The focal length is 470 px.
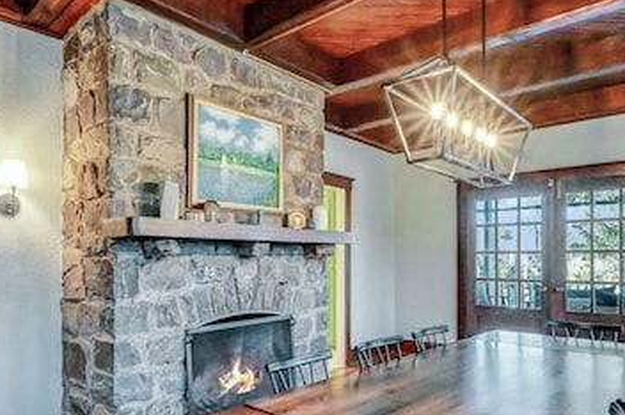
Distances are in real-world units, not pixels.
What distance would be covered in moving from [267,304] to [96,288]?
49.2 inches

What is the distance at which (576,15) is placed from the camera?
299 centimetres

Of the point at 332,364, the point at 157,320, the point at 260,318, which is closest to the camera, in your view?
the point at 157,320

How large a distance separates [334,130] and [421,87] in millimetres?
1218

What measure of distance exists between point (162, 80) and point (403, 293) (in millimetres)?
4271

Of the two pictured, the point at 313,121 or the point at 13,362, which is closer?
the point at 13,362

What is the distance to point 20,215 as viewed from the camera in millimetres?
2939

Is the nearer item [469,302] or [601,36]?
[601,36]

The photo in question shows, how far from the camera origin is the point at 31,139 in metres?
3.04

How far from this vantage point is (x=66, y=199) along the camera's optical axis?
3.09 metres

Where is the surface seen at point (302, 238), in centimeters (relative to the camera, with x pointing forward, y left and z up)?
(356, 8, -25)

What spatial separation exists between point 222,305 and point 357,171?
3121 mm

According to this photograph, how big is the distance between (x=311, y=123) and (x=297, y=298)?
1512 millimetres

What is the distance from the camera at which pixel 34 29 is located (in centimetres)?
313

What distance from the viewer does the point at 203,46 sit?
10.9 feet

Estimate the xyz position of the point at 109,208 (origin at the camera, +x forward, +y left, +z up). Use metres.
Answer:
(2.68, 1.18, -0.02)

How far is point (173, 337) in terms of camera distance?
2.86 m

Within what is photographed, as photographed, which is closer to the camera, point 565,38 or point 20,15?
point 20,15

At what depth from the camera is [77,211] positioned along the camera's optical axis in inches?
117

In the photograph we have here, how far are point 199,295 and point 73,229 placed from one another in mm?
922

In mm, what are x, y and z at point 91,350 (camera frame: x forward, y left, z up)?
(2752, 1364, -885)

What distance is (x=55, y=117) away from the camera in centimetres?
316

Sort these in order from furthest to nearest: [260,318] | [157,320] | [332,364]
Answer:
[332,364]
[260,318]
[157,320]
